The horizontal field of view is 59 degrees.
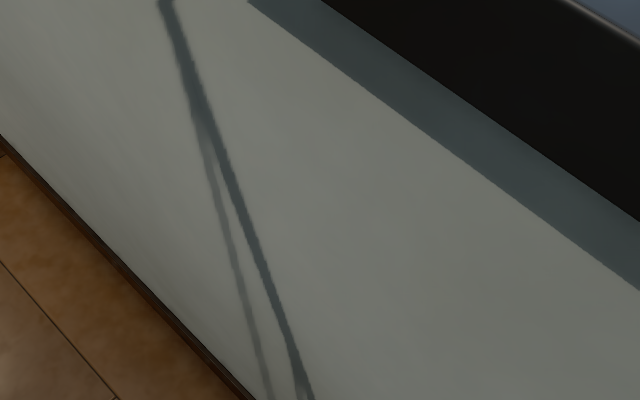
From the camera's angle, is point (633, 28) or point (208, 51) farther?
point (208, 51)

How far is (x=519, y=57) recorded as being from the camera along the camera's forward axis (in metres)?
0.13

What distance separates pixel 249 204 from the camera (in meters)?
0.41

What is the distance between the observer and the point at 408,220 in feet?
0.89

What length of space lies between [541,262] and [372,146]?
0.282 ft

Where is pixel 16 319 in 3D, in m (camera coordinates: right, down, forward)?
(-0.544, 0.214, 1.013)

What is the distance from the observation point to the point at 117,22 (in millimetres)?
372

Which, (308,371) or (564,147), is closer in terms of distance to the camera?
(564,147)

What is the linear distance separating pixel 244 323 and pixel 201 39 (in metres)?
0.41

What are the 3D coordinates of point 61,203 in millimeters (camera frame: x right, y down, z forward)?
(-487, 7, 1065)

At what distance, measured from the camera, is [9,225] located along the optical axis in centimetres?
110.8

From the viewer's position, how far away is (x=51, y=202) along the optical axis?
45.00 inches

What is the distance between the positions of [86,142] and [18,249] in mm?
560

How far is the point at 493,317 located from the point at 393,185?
0.262ft

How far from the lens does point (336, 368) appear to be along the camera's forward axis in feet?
1.64

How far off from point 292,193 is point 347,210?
49 millimetres

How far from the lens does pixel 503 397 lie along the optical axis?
31.2 centimetres

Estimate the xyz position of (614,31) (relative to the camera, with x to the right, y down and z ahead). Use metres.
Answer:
(0.058, -0.033, 0.110)

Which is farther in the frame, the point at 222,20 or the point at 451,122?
the point at 222,20

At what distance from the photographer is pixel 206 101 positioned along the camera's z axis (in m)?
0.35

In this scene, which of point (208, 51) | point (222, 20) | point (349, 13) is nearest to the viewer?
point (349, 13)

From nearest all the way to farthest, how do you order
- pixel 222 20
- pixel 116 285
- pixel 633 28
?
pixel 633 28 < pixel 222 20 < pixel 116 285

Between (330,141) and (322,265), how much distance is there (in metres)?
0.12
